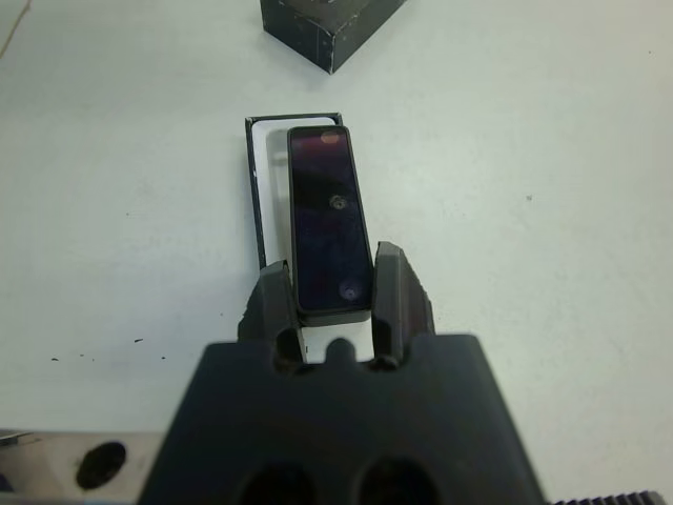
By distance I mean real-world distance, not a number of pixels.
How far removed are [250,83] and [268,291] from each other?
0.15 meters

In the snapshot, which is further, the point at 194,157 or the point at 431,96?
the point at 431,96

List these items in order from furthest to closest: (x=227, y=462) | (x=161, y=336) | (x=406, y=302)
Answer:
(x=161, y=336) > (x=406, y=302) > (x=227, y=462)

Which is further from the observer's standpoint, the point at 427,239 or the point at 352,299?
the point at 427,239

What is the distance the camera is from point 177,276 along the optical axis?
15.1cm

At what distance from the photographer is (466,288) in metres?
0.17

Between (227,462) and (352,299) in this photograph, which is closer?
(227,462)

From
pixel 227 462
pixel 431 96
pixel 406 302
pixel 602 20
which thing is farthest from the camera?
pixel 602 20

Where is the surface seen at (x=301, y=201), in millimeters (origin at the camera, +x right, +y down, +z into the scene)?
(-18, -26, 118)

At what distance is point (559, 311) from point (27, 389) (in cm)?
26.1

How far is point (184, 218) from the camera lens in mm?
158

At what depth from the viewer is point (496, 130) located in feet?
0.64

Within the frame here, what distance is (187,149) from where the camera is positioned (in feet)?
0.55

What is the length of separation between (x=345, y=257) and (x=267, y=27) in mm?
168

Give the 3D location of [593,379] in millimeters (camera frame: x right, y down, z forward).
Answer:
(132, 59, 166)

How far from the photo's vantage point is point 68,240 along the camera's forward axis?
14.7 centimetres

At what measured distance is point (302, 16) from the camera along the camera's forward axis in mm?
168

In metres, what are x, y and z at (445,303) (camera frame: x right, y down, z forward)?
(0.052, 0.018, 0.165)

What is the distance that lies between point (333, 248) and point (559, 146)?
18.1cm

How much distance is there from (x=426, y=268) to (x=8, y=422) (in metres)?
0.20

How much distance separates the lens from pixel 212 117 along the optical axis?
173 millimetres

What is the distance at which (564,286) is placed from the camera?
17.6cm

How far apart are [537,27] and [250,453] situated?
1.020 feet
